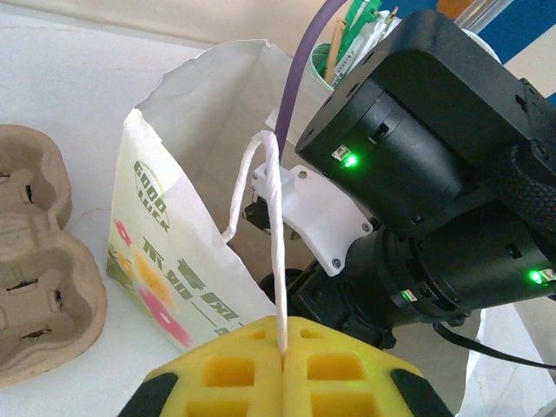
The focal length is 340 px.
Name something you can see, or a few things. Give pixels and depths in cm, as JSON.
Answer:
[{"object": "spare tray", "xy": [39, 261], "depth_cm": 28.5}]

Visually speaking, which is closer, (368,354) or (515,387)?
(368,354)

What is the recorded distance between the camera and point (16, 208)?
1.026 ft

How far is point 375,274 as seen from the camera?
185 mm

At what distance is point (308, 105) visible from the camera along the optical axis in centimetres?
26.0

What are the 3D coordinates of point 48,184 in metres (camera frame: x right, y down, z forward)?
(-0.205, -0.021, 0.301)

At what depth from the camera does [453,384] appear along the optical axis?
199 millimetres

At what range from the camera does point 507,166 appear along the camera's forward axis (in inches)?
4.27

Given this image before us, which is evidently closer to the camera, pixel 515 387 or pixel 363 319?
pixel 363 319

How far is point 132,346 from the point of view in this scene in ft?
1.107

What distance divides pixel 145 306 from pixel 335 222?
210 millimetres

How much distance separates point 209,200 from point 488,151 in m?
0.316

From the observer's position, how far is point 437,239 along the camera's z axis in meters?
0.157

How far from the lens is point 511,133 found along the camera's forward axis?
0.106 meters

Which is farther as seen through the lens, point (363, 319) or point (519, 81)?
point (363, 319)

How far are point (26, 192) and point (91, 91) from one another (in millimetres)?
186

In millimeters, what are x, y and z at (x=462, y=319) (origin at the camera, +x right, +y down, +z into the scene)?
(97, 59, 179)

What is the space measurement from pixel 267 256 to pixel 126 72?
0.335 metres
